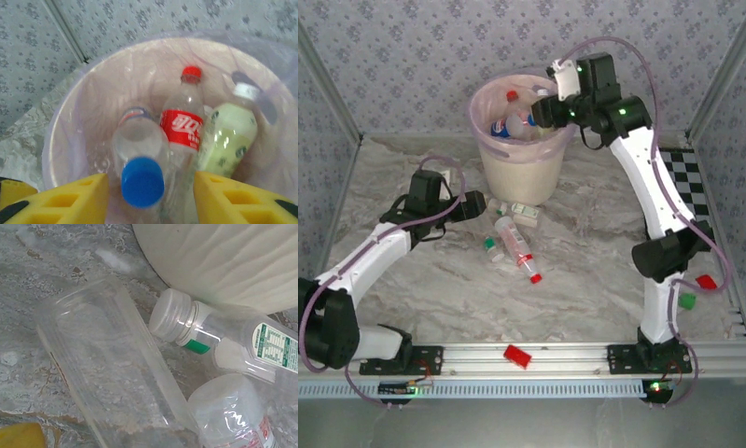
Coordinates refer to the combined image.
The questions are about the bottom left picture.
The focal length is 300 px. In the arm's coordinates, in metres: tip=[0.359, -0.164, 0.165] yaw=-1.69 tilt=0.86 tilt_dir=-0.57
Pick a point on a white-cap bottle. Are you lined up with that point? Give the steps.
White-cap bottle: at (243, 348)
Spot straight below the gripper: (110, 429)
Gap right in the image ≈ 0.101 m
Gap up in the image ≈ 0.060 m
Image right, in the arm's axes = (cos(yaw), sin(yaw)) = (cos(-1.69), sin(-1.69)) = (-0.119, -0.993)
Image up, in the arm's axes = (-sin(yaw), cos(yaw)) = (0.993, -0.119)
Move = gap right × image right + gap up × image up = 0.101 × (-0.119, -0.993) + 0.060 × (0.993, -0.119) = (0.048, -0.107) m
New position = tip + move = (0.359, -0.164) + (0.048, -0.107) = (0.407, -0.271) m
Length of the move = √(0.048² + (-0.107)²) = 0.117 m
Lined up (within 0.02 m)? 0.117 ≥ 0.02, so no
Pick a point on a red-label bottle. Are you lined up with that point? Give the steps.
Red-label bottle: at (239, 443)
Spot straight below the gripper: (110, 429)
Gap right in the image ≈ 0.096 m
Gap up in the image ≈ -0.011 m
Image right, in the arm's axes = (cos(yaw), sin(yaw)) = (cos(-1.69), sin(-1.69)) = (-0.119, -0.993)
Image up, in the arm's axes = (-sin(yaw), cos(yaw)) = (0.993, -0.119)
Move = gap right × image right + gap up × image up = 0.096 × (-0.119, -0.993) + (-0.011) × (0.993, -0.119) = (-0.022, -0.094) m
New position = tip + move = (0.359, -0.164) + (-0.022, -0.094) = (0.337, -0.258) m
Length of the move = √((-0.022)² + (-0.094)²) = 0.097 m
Lined up (within 0.02 m)? 0.097 ≥ 0.02, so no
